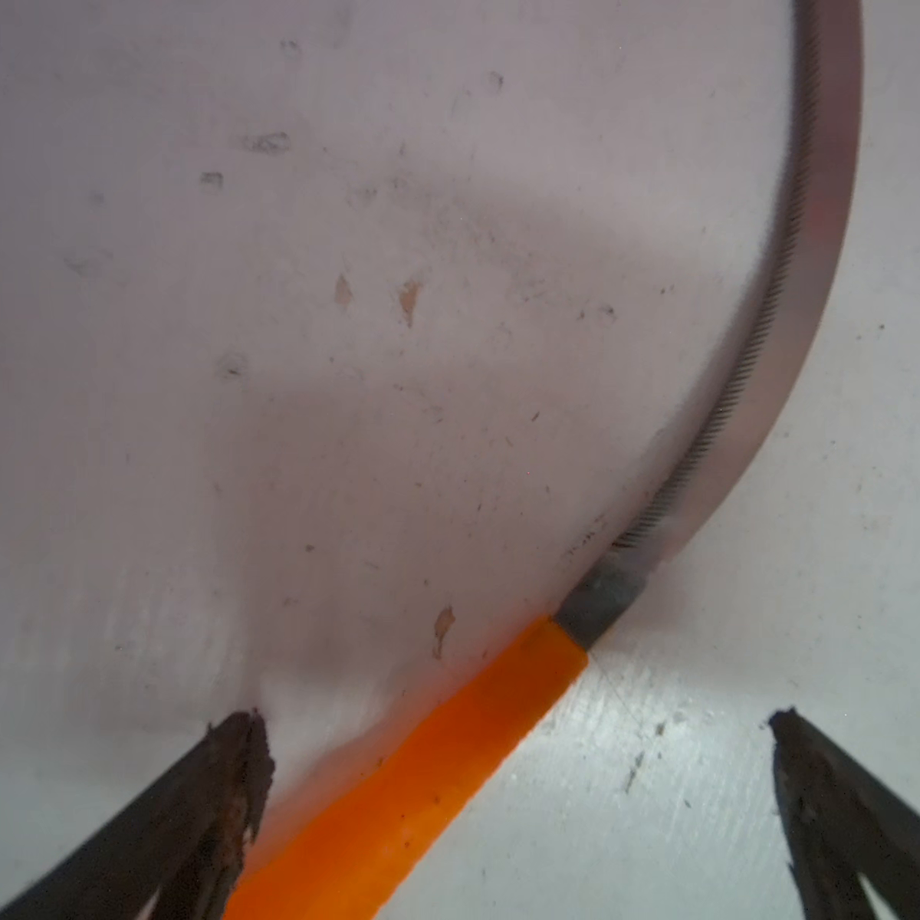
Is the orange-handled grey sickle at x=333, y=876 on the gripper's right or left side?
Left
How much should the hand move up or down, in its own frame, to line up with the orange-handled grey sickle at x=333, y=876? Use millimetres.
Down 26 mm
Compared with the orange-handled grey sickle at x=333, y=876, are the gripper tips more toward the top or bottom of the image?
Top
